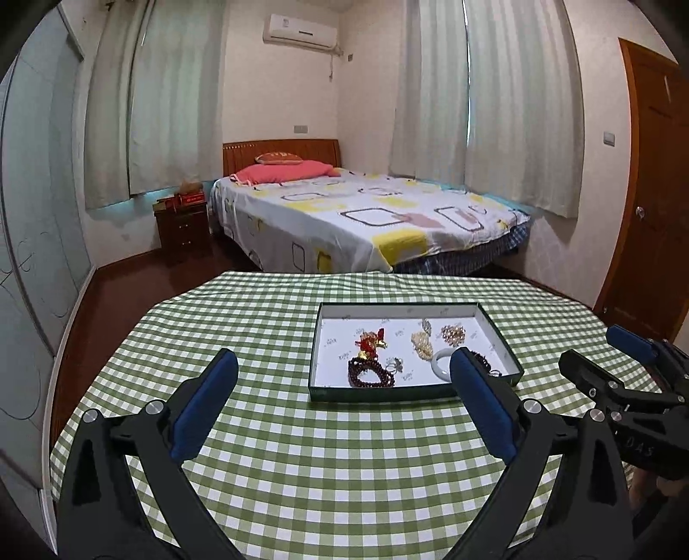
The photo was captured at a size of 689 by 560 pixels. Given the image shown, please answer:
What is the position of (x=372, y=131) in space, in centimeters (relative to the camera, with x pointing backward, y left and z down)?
(-243.2, -28.7, -150.8)

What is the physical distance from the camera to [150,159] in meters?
1.615

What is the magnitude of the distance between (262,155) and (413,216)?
6.064ft

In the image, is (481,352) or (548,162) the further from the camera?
(548,162)

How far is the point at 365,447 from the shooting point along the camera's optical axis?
276mm

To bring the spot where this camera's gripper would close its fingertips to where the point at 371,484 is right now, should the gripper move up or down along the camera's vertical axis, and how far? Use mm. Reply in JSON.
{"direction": "down", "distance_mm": 196}

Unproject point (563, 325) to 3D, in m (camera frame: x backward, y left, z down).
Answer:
(-0.474, -0.532, 0.114)

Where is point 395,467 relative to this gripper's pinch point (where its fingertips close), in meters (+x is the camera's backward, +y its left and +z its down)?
(-0.118, -0.060, 0.186)

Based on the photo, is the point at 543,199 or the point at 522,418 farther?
the point at 543,199

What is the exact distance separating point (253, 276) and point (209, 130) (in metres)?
1.978

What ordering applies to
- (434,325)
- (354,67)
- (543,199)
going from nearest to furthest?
(434,325)
(543,199)
(354,67)

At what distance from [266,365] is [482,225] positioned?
47.71 inches

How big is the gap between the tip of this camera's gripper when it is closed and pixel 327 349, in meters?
0.320

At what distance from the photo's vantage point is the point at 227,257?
2029 millimetres

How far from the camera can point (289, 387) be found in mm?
361

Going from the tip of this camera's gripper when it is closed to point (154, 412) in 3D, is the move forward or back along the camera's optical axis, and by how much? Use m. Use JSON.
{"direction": "back", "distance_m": 0.069}

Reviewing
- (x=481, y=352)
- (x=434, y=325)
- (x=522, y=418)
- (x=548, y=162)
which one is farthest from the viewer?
(x=548, y=162)

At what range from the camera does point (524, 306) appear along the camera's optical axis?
554 mm

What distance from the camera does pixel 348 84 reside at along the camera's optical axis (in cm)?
243.7

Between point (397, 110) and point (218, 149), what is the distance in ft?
5.340

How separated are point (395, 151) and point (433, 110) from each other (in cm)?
56.5

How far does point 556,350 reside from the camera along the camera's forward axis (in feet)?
1.320

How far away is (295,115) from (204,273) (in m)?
1.917

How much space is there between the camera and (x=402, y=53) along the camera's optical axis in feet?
5.447

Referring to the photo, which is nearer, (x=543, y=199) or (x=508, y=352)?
(x=508, y=352)

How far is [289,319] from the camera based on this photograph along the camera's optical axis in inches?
20.20

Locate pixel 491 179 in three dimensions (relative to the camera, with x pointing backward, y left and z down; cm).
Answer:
(-157.6, -103.5, -69.3)
